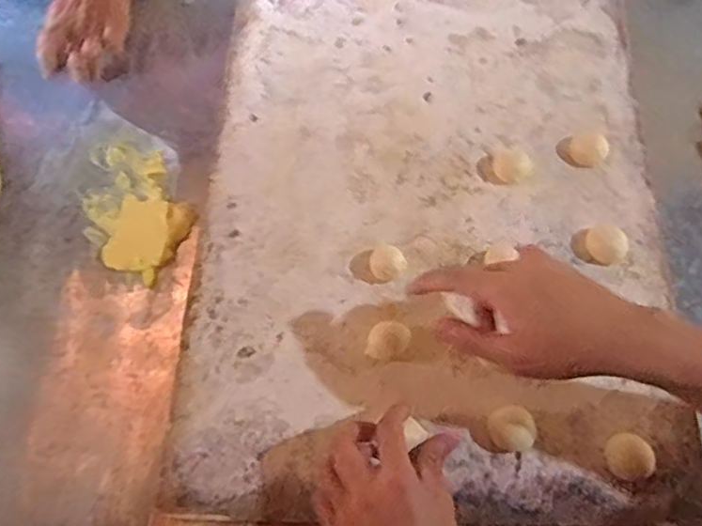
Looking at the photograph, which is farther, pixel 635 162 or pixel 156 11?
pixel 156 11

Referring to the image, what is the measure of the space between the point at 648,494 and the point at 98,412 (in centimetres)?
46.8

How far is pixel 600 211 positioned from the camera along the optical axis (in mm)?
559

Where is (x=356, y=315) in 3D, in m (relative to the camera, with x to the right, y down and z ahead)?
(0.005, 0.045, 0.541)

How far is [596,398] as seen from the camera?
1.609 ft

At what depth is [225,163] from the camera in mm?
616

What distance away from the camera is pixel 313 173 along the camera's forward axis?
1.988ft

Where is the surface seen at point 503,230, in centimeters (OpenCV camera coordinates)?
(13.8, -2.9, 56.0)

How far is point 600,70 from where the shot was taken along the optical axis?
24.65 inches

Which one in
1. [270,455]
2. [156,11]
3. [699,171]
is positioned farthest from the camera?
[156,11]

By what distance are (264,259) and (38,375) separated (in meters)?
0.24

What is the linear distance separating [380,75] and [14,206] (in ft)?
1.35

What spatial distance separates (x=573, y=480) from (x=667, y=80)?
44.4 centimetres

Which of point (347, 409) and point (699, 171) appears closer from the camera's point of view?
point (347, 409)

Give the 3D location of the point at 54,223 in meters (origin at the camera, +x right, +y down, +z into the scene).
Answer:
(-0.305, -0.041, 0.662)

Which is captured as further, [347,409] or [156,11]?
[156,11]

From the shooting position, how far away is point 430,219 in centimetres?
57.5

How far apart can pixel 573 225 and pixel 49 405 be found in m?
0.50

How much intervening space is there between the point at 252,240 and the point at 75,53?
318 millimetres

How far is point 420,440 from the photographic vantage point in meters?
0.47

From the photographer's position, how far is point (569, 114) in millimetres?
609

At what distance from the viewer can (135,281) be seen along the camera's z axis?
62.7 centimetres

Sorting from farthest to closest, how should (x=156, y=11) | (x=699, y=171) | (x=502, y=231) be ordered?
(x=156, y=11) → (x=699, y=171) → (x=502, y=231)
